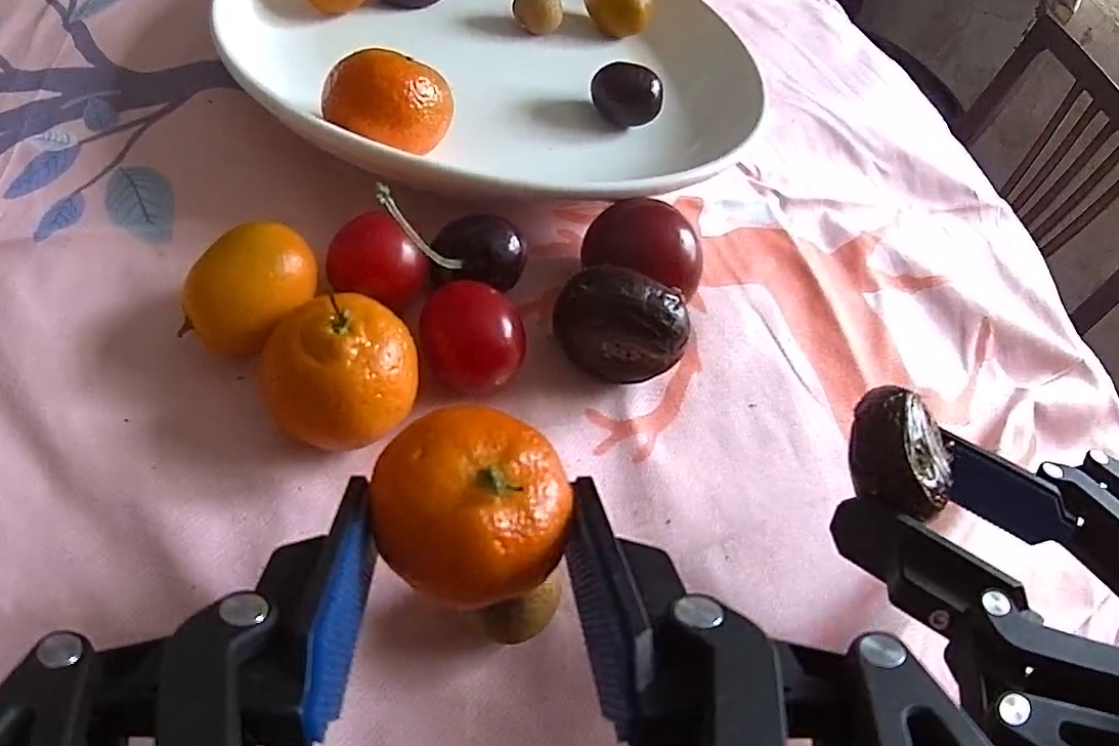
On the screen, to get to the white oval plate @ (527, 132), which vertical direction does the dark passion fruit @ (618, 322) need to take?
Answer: up
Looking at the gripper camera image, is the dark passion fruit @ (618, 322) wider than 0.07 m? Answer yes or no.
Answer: no
